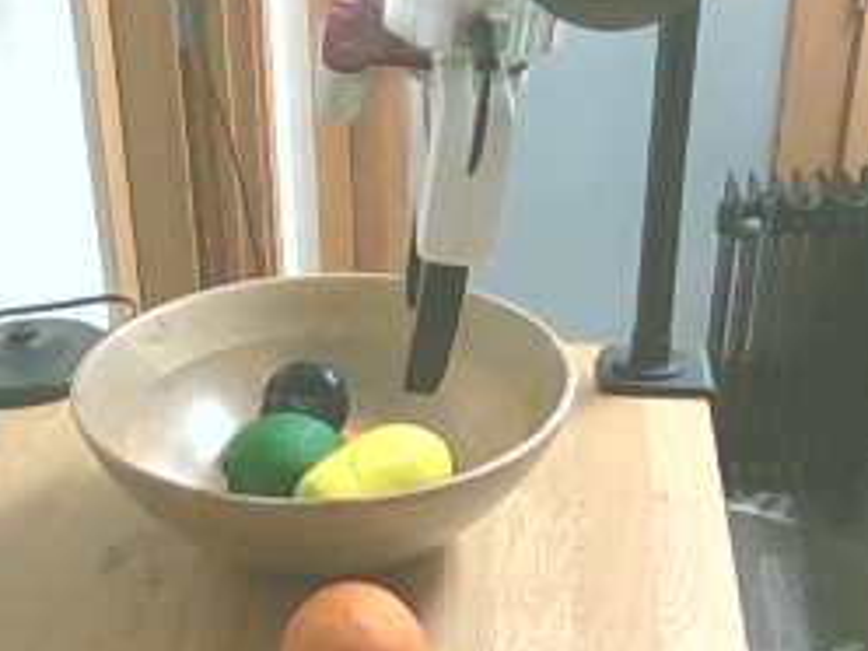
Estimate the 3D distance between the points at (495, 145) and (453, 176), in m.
0.022
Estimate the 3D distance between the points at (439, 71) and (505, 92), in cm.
3.6
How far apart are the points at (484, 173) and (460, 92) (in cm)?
3.6
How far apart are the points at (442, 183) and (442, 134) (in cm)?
2.1
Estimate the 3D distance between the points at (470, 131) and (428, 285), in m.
0.107
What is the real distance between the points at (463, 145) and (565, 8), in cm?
9.1
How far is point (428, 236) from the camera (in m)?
0.612
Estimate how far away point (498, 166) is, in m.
0.594
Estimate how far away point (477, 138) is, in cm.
58.0
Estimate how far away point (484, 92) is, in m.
0.572
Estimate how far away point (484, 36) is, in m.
0.599
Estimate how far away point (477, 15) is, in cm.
60.9
